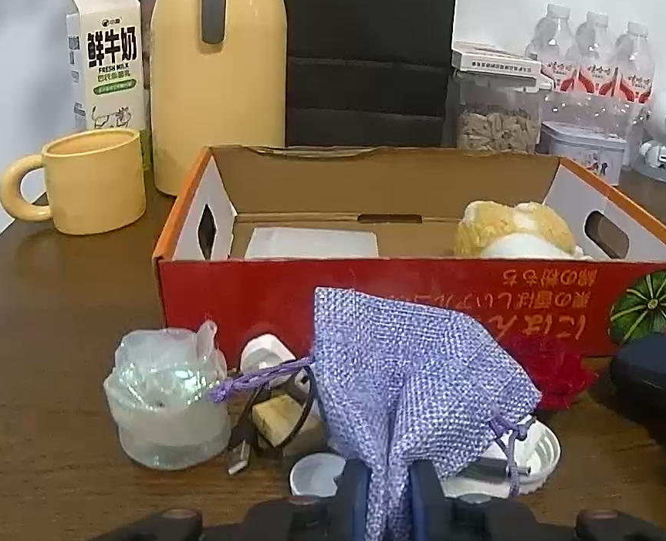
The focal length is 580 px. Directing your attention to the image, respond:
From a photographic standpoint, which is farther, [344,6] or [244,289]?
[344,6]

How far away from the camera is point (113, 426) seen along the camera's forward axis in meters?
0.277

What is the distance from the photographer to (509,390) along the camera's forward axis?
171mm

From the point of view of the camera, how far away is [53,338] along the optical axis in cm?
34.9

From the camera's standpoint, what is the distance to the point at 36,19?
0.706 meters

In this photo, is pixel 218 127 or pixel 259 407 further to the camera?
pixel 218 127

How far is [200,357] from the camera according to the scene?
0.243 m

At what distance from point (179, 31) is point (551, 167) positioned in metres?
0.371

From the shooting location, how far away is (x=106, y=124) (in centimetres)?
61.0

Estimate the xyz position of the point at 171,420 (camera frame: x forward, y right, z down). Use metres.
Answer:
(0.232, -0.069, 0.062)

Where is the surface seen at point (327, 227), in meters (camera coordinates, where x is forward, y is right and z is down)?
(0.508, -0.005, -0.038)

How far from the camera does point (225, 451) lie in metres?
0.262

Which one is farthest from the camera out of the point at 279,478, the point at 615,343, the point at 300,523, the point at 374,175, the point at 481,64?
the point at 481,64

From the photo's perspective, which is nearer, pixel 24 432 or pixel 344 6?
pixel 24 432

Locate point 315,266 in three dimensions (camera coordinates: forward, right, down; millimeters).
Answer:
(288, -9, -2)

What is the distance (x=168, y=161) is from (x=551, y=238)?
0.373m

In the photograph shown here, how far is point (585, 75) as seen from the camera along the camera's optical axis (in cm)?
71.0

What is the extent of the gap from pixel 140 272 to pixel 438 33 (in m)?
0.433

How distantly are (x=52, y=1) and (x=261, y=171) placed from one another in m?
0.506

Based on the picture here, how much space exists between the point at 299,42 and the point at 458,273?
45.6 centimetres

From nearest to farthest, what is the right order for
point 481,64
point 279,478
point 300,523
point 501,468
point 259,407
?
point 300,523, point 501,468, point 279,478, point 259,407, point 481,64

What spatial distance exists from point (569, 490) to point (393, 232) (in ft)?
0.977

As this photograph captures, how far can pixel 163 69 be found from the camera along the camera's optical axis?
520 millimetres
